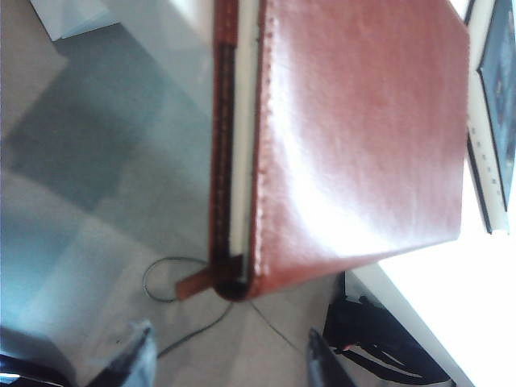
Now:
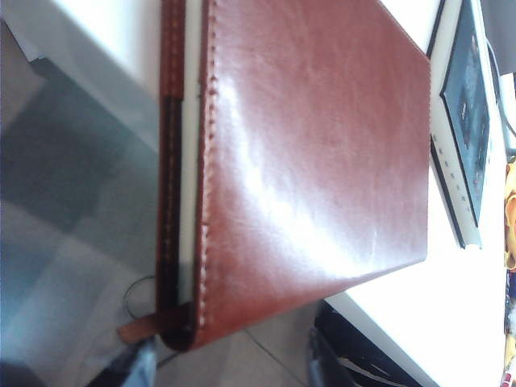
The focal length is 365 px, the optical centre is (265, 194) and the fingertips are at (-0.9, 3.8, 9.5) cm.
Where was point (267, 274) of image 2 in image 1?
[316, 232]
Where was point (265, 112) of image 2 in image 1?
[319, 64]
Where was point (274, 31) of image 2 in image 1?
out of view
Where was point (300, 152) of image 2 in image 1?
[350, 111]
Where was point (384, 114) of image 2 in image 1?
[427, 81]
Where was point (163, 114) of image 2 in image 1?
[217, 61]
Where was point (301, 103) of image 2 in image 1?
[352, 58]
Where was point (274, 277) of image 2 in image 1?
[322, 236]
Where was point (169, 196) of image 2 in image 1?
[222, 146]
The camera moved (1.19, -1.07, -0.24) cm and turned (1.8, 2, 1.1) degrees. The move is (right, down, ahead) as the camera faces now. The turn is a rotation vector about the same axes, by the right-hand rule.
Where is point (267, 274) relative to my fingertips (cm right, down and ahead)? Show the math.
Match in image 1: (316, 232)
Lens distortion: small
With the camera's turn undone = (316, 232) rotated by (-1.8, -2, -1.1) degrees = (304, 243)
Parallax in x = 304 - 267 = 37 px
Pixels from centre = 304 - 265 = 39 px
Depth = (focal length × move right - pixels from centre × move ahead) / parallax = (365 × 1.19 - 39 × (-0.24)) / 37 = (434.35 - (-9.36)) / 37 = 443.71 / 37 = 12.0 cm
Right of the camera = (x - centre x) × depth / focal length = (267 - 265) × 12.0 / 365 = 0.1 cm
Down from the camera = (y - centre y) × depth / focal length = (274 - 194) × 12.0 / 365 = 2.6 cm
From the fingertips = (right, down, depth) - fingertips = (0.1, 2.6, 12.0) - (-0.9, 3.8, 9.5) = (1.0, -1.2, 2.5) cm
If I closed now, would that point be between the fingertips? no
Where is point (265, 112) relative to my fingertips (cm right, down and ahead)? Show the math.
Match in image 1: (319, 64)
Lens distortion: small
With the camera's turn undone = (319, 64) rotated by (-1.8, -2, -1.1) degrees = (303, 76)
Parallax in x = 303 - 265 = 38 px
Pixels from centre = 303 - 265 = 38 px
Depth = (focal length × move right - pixels from centre × move ahead) / parallax = (365 × 1.19 - 38 × (-0.24)) / 38 = (434.35 - (-9.12)) / 38 = 443.47 / 38 = 11.7 cm
Right of the camera = (x - centre x) × depth / focal length = (265 - 265) × 11.7 / 365 = 0.0 cm
Down from the camera = (y - centre y) × depth / focal length = (112 - 194) × 11.7 / 365 = -2.6 cm
From the fingertips = (right, down, depth) - fingertips = (0.0, -2.6, 11.7) - (-0.9, 3.8, 9.5) = (0.9, -6.4, 2.2) cm
If I closed now, would that point be between the fingertips? no
